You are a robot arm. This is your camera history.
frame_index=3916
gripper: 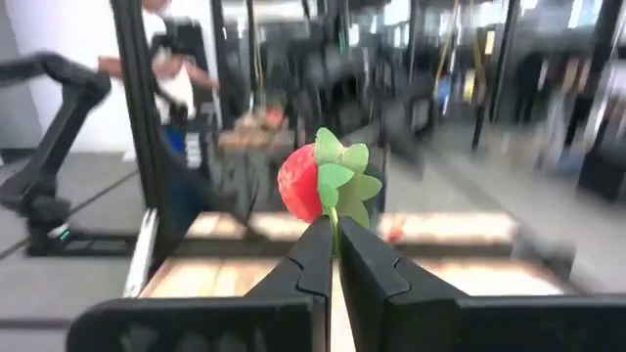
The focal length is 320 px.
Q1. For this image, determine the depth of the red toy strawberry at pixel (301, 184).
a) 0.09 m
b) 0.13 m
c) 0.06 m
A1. b) 0.13 m

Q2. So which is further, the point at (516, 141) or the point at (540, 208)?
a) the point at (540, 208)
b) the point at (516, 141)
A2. b) the point at (516, 141)

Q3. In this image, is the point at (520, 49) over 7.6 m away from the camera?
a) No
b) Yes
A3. a) No

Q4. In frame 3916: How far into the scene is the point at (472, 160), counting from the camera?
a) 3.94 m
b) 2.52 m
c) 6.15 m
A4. a) 3.94 m

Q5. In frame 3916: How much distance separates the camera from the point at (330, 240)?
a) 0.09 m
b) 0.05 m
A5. a) 0.09 m

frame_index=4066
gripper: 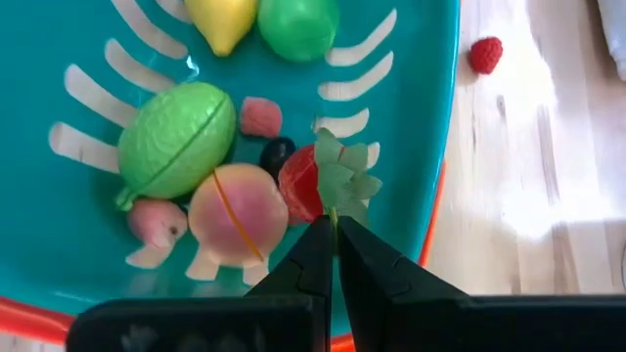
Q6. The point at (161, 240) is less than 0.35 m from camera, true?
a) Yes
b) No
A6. a) Yes

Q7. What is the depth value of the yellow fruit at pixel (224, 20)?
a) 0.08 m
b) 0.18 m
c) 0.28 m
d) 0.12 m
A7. b) 0.18 m

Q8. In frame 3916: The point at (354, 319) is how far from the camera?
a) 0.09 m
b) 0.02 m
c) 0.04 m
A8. a) 0.09 m

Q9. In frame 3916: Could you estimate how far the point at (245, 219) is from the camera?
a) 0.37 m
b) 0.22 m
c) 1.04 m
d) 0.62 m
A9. d) 0.62 m

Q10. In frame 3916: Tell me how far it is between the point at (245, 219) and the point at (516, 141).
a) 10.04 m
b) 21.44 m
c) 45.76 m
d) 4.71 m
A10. d) 4.71 m

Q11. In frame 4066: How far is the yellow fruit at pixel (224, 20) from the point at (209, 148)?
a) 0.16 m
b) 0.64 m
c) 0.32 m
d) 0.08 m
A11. d) 0.08 m

